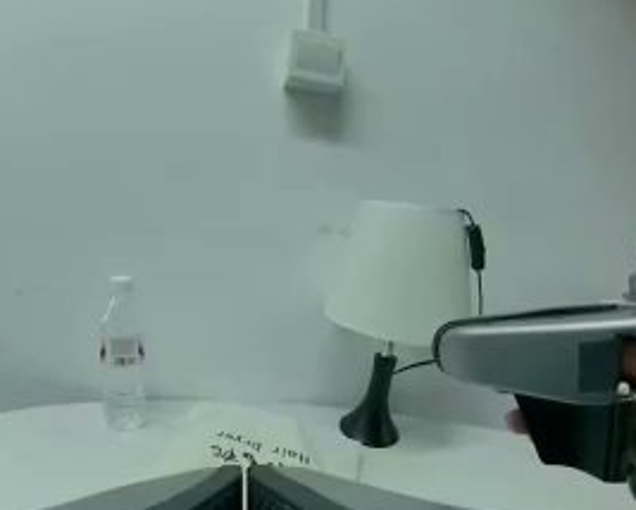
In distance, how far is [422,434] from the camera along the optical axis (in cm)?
57.1

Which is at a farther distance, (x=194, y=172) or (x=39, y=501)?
(x=194, y=172)

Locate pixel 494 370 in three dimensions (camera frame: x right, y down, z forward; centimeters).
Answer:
(7.5, 4.6, 14.3)

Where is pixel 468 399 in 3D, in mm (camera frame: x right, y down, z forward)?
(323, 293, 713)

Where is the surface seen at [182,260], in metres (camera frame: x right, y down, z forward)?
(-0.212, 0.007, 0.537)

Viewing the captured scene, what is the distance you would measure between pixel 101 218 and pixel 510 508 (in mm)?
724

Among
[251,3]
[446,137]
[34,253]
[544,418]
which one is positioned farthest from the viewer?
[446,137]

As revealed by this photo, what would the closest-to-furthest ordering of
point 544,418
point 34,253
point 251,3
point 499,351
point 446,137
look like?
point 499,351 → point 544,418 → point 34,253 → point 251,3 → point 446,137

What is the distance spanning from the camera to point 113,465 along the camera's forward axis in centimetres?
35.5

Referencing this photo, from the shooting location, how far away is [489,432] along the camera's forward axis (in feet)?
1.987

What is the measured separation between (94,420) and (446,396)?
2.143 ft

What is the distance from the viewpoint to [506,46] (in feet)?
2.251

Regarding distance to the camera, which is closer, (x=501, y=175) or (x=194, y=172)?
(x=194, y=172)

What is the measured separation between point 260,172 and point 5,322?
0.498m

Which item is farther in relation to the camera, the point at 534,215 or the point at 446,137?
the point at 534,215

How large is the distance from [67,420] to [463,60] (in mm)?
929

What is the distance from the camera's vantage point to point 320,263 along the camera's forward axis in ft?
1.987

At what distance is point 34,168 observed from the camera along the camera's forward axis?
453 mm

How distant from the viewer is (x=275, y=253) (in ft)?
1.907

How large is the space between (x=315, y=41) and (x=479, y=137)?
1.172 ft

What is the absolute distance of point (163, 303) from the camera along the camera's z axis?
0.532 metres

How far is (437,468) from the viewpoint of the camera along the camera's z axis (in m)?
0.479

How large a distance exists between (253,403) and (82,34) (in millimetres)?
690
